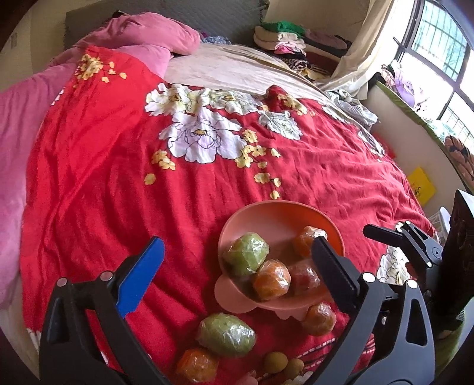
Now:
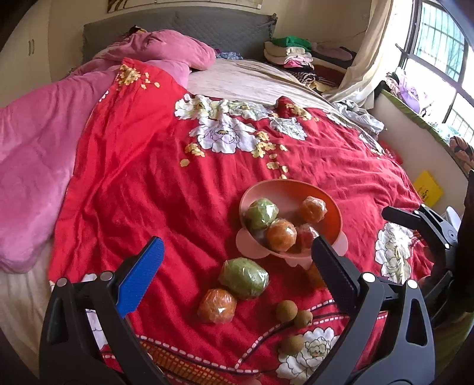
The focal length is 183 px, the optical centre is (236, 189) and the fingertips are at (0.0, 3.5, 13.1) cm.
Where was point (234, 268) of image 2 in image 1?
[213, 333]
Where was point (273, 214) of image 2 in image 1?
[262, 256]
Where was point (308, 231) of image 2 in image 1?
[304, 274]
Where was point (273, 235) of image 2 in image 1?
[262, 287]
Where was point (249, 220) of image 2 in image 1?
[231, 266]
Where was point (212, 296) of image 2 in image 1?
[190, 362]
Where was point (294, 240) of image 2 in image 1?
[287, 289]
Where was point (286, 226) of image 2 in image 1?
[279, 275]
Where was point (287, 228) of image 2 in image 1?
[279, 278]
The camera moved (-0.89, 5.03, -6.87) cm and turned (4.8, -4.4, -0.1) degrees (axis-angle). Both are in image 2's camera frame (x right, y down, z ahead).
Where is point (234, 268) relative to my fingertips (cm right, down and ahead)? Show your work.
Match in image 1: (213, 333)
Lens distortion: too large to triangulate
Depth ≈ 17.9 cm
Right of the camera ≈ -0.2 cm
Down from the camera ≈ 8.3 cm
Offset = (right, down, depth) - fingertips = (-0.2, 8.3, 17.9) - (0.0, 3.5, 13.1) = (-0.2, 4.8, 4.8) cm
Would closing now pinch that exact spot? no
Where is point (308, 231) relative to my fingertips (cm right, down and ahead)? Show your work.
Match in image 1: (304, 274)
Lens distortion: too large to triangulate
Depth ≈ 22.8 cm
Right of the camera ≈ 9.6 cm
Down from the camera ≈ 5.7 cm
Offset = (right, down, depth) - fingertips = (9.6, 5.7, 22.8) - (0.0, 3.5, 13.1) = (9.6, 2.2, 9.7) cm
Would closing now pinch that exact spot? no
